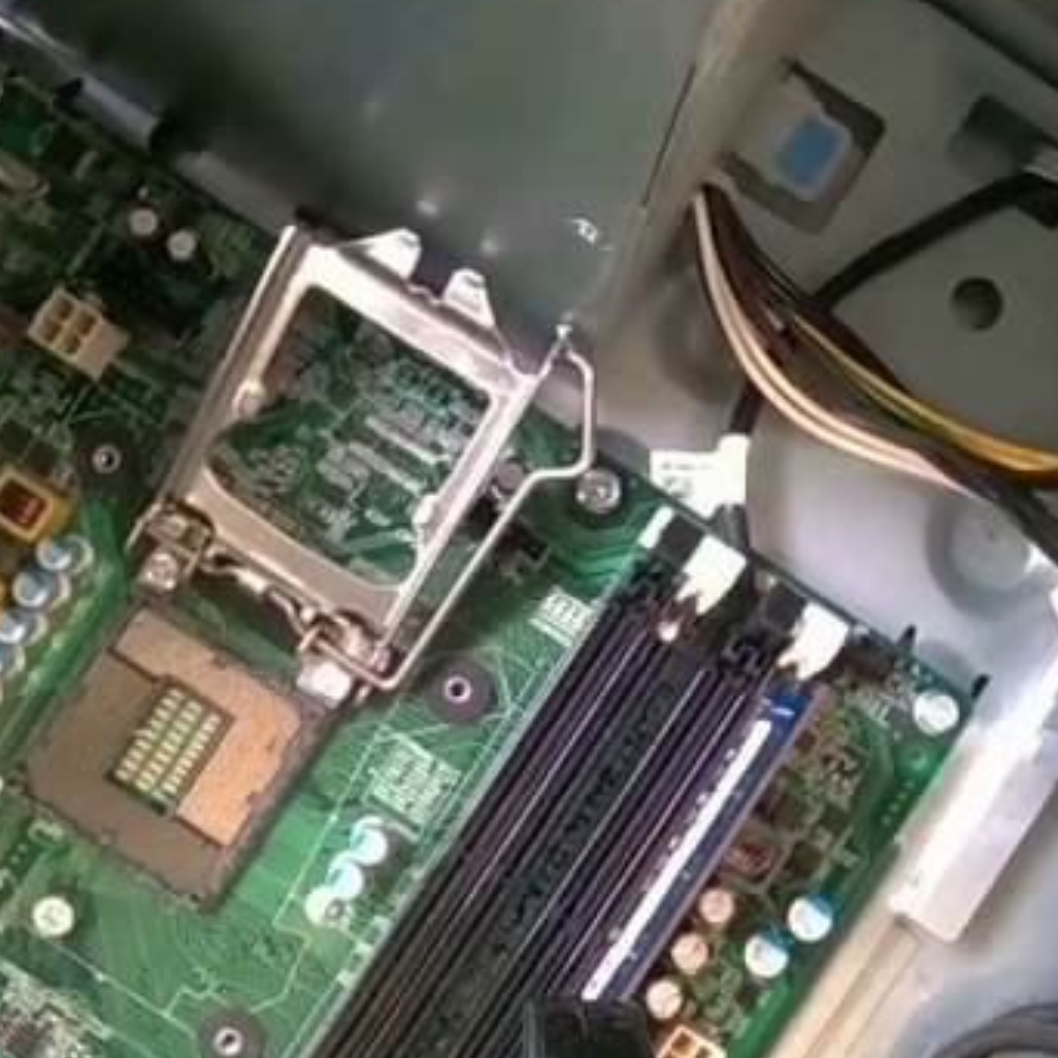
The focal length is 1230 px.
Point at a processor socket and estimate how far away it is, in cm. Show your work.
Pixel: (177, 740)
Endpoints: (74, 690), (263, 813)
Size in the image = √((263 − 74)² + (813 − 690)²) = 225 px
Actual size ≈ 4.0 cm
Depth = focal length × actual size ÷ size in the image = 1230 × 4.0 ÷ 225 = 21.9 cm
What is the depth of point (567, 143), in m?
0.13
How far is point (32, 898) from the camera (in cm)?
21.9
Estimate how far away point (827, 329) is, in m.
0.21
